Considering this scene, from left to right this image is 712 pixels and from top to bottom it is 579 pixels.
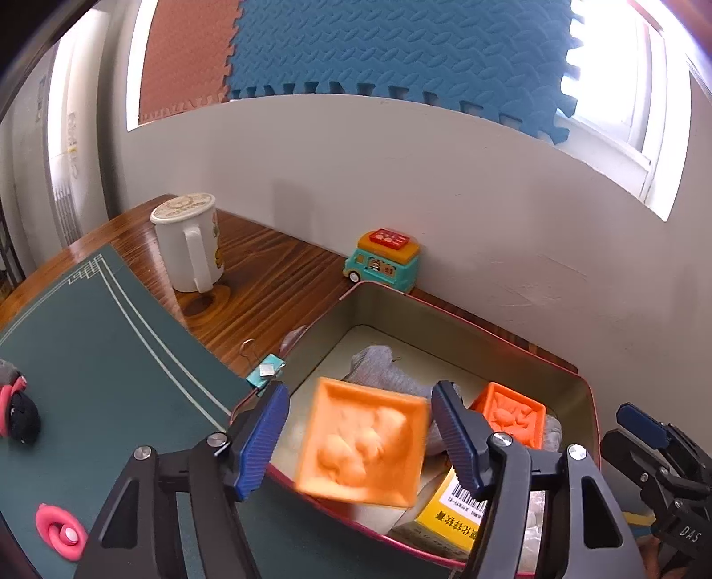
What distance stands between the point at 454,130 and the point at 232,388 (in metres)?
0.321

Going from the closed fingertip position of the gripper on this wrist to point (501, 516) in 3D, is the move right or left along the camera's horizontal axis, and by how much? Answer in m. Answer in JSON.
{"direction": "right", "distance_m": 0.033}

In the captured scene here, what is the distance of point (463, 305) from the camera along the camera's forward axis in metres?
0.327

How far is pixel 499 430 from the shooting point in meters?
0.152

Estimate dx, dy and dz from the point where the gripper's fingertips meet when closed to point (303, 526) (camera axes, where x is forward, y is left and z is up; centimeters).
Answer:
(0.7, 3.6, -10.5)

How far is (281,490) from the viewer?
0.505 ft

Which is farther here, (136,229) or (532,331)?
(136,229)

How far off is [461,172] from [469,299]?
0.153 meters

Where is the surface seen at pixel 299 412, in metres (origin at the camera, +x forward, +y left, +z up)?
(0.201, 0.047, -0.078)

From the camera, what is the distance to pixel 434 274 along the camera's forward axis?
32.7 cm

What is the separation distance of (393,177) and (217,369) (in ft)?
0.897

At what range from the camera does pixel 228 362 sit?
22.8 centimetres

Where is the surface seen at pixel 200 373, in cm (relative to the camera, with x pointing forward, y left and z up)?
(21.2, 14.3, -5.4)

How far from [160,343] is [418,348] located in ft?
0.870

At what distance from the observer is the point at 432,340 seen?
25.2cm

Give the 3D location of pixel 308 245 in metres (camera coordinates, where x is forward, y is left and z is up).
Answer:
(0.397, 0.076, 0.100)

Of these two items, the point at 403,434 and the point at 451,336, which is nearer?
the point at 403,434

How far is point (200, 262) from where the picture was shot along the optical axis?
0.824ft

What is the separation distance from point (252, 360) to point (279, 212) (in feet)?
0.883

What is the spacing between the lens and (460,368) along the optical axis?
0.254m

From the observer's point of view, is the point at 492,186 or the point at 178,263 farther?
the point at 178,263

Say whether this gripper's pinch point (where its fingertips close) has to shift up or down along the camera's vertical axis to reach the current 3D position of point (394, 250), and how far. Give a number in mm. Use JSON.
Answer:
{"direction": "up", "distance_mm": 103}

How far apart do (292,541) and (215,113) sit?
1.996 ft

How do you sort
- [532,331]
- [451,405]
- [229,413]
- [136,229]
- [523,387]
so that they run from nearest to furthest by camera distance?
[451,405], [229,413], [523,387], [532,331], [136,229]

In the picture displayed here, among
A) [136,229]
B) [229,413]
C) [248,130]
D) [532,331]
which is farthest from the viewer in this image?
[136,229]

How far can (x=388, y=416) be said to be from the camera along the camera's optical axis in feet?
0.388

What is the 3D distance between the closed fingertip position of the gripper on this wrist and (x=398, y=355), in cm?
13.4
